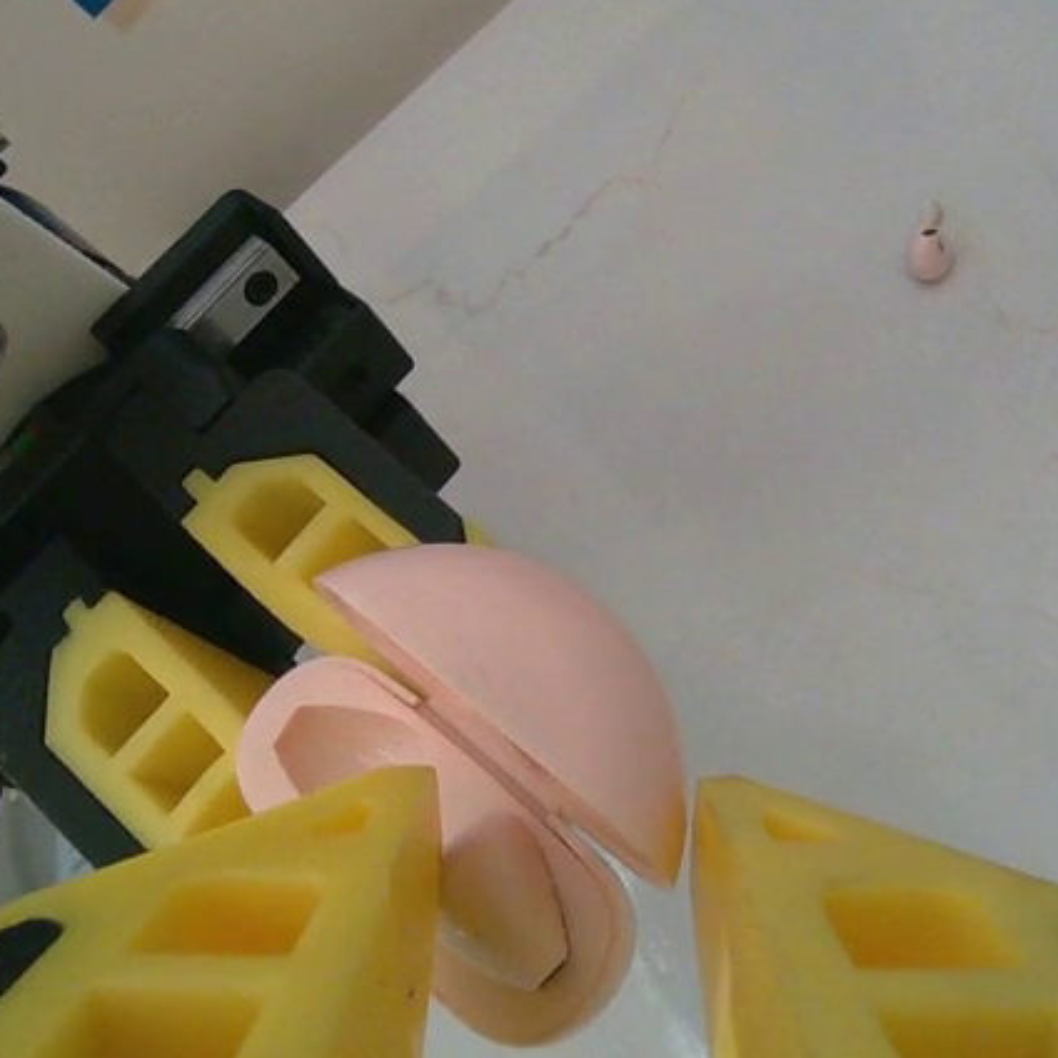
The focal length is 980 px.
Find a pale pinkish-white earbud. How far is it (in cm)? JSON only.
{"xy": [929, 258], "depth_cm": 31.1}
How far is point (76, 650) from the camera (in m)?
0.127
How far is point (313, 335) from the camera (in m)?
0.168
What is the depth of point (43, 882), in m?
0.432
